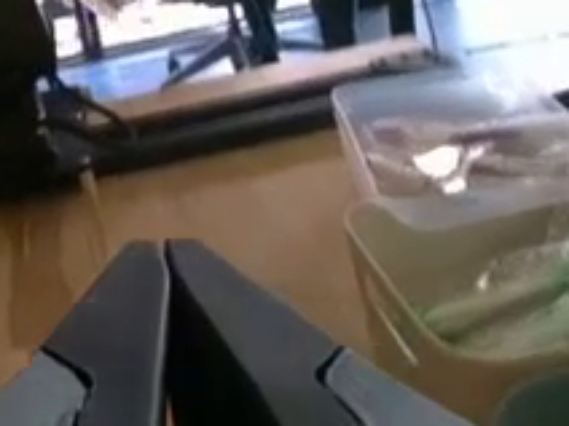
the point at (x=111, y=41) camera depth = 3.669 m.
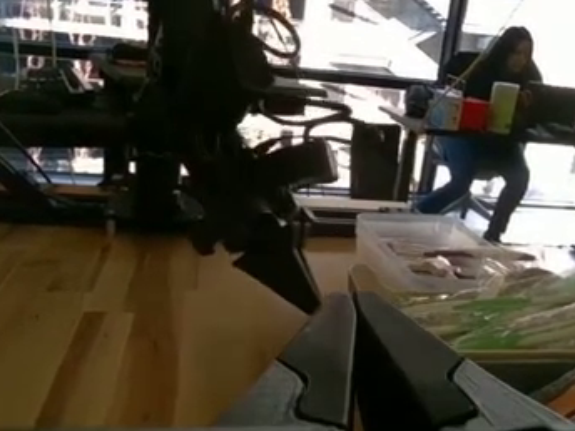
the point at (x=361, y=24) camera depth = 3.464 m.
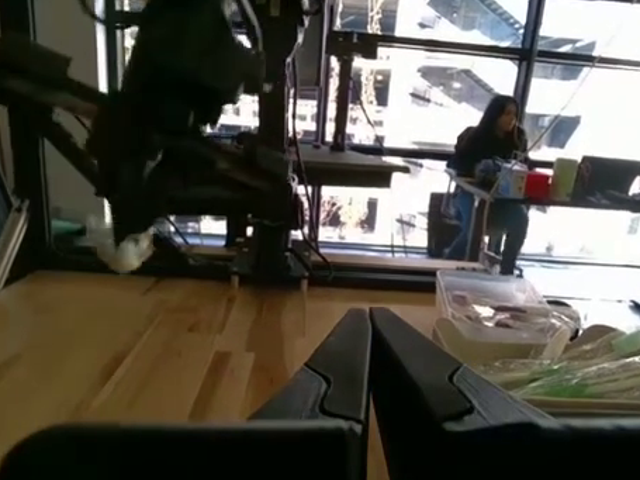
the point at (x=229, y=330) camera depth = 0.563 m.
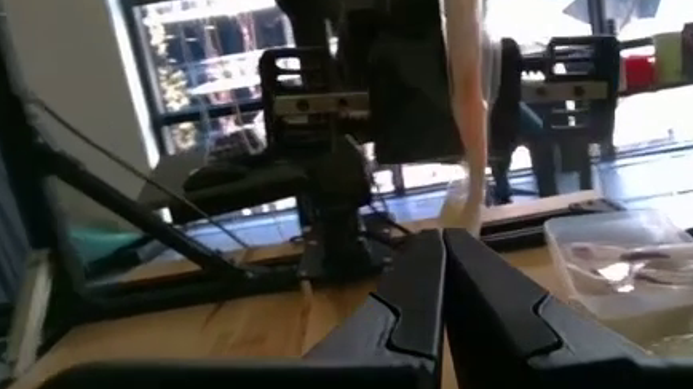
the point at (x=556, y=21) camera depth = 3.274 m.
